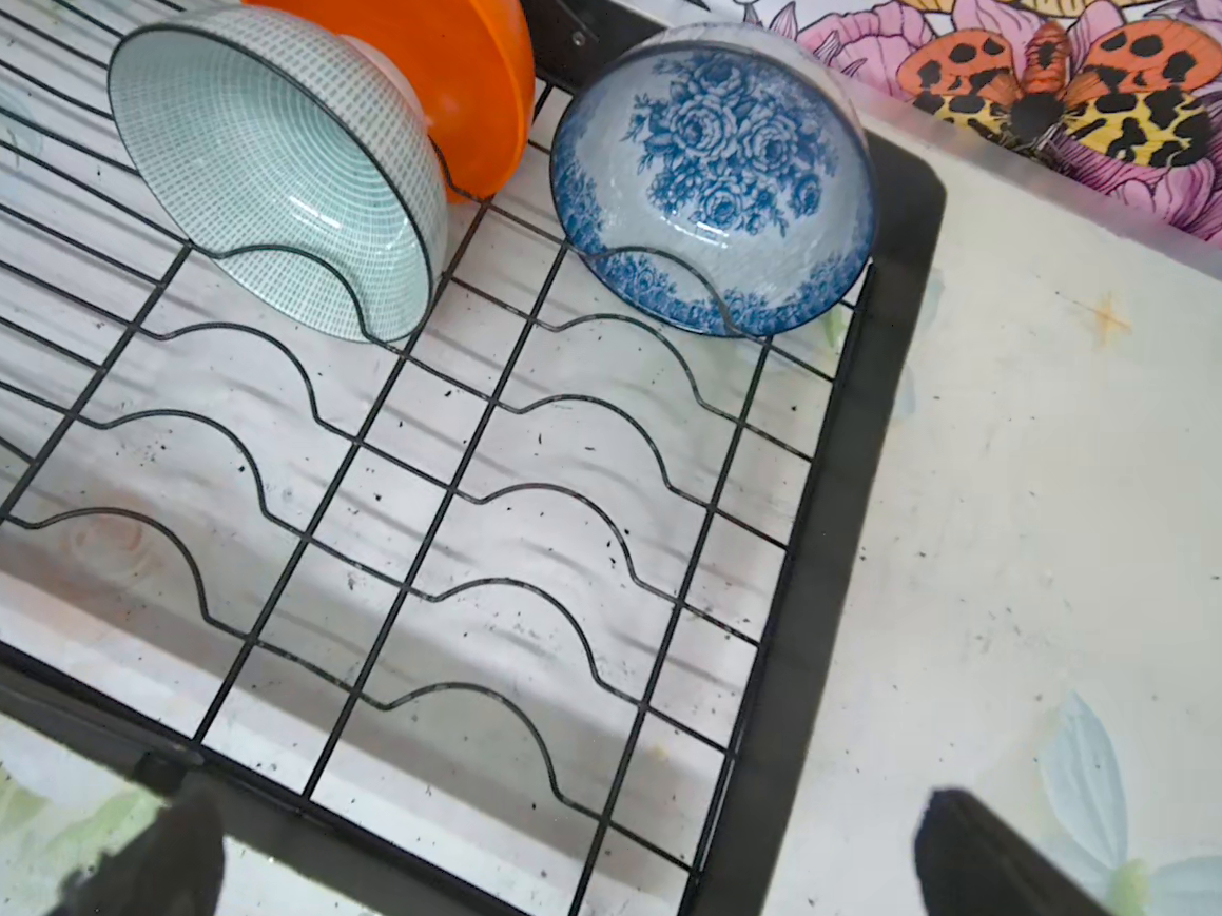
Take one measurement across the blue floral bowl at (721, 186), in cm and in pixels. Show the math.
Physical span ≈ 11.4 cm
Opposite edges: (605, 286), (841, 85)
Span in pixels = √((841 − 605)² + (286 − 85)²) = 310 px
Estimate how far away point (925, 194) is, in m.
0.272
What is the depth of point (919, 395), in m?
0.322
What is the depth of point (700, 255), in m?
0.301
